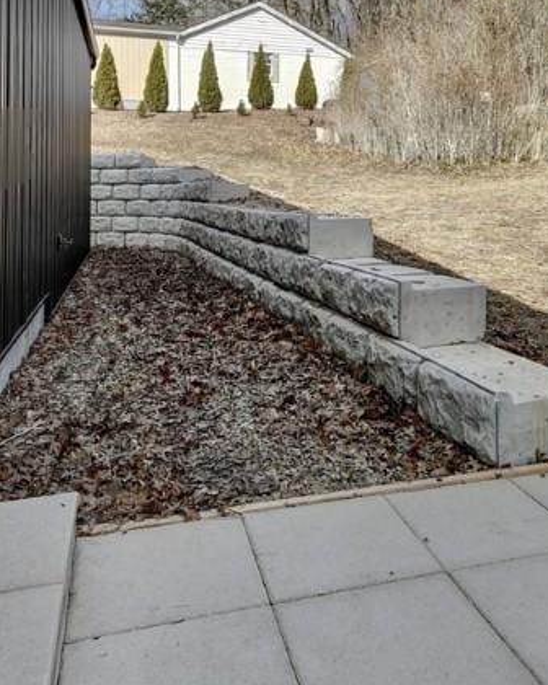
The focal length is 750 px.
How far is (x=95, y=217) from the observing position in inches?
314

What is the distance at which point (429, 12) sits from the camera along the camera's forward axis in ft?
34.3

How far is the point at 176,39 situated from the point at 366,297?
70.1ft

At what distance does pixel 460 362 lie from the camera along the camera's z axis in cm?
284

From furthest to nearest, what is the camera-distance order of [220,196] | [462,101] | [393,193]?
1. [462,101]
2. [393,193]
3. [220,196]

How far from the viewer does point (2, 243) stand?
340 cm

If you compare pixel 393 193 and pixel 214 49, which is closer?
pixel 393 193

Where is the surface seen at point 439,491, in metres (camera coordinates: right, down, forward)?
(0.53, 0.47, 2.37)

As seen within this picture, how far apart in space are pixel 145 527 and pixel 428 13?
33.3 ft

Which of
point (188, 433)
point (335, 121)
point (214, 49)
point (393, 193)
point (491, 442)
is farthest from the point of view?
point (214, 49)

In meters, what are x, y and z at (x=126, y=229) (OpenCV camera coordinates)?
(-1.54, -1.20, 7.96)

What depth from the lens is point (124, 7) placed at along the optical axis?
30.0m

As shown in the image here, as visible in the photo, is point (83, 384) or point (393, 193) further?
point (393, 193)

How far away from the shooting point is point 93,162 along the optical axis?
7.87 meters

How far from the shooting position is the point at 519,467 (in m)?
2.51

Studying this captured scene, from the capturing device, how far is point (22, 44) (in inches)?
149

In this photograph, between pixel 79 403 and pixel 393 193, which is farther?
pixel 393 193

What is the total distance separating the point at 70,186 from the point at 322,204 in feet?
8.31

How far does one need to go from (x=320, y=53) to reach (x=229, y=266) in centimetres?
2075

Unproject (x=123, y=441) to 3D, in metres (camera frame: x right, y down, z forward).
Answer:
(-0.56, 0.37, 2.91)

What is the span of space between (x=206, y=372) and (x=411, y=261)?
223cm

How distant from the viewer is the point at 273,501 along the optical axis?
7.77 ft

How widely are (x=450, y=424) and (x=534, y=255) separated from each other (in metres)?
3.28
